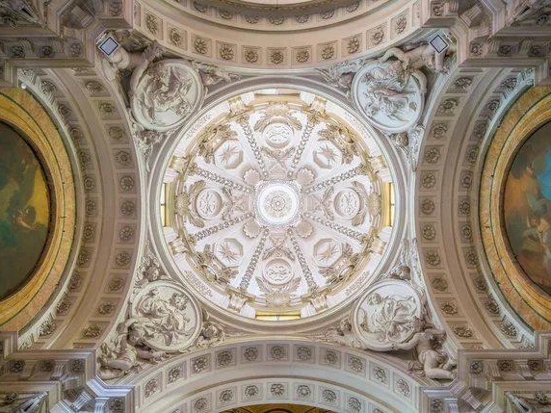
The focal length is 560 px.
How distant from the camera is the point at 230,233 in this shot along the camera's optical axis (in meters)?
23.9

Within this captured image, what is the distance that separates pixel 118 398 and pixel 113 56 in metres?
9.54

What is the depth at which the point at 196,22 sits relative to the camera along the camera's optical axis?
17.3 metres

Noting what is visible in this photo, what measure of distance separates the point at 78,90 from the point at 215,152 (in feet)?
24.3

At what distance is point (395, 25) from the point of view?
16.4 metres

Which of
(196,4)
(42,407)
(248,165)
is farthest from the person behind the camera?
(248,165)

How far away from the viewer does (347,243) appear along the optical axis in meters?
23.1

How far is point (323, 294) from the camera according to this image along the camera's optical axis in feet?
68.8

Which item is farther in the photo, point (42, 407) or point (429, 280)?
point (429, 280)

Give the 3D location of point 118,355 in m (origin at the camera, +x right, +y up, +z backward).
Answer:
(-4.79, -4.55, -17.12)

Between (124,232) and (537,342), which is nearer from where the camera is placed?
(537,342)

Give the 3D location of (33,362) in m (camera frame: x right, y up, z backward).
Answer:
(-6.48, -4.17, -15.03)

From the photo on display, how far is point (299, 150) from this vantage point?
23.8 metres

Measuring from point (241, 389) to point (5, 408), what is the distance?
8.63 m

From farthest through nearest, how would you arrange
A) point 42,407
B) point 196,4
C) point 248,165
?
point 248,165 > point 196,4 > point 42,407

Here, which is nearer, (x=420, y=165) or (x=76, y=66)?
(x=76, y=66)

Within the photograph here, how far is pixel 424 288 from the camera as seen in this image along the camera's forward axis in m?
18.0

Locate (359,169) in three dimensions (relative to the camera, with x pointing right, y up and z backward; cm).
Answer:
(332, 144, -2213)

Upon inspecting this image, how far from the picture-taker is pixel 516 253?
1618 cm

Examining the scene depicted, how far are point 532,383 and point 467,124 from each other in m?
7.80

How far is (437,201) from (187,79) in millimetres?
8972

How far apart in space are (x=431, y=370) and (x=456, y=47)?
9294 mm

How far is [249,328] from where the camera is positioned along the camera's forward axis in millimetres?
19361
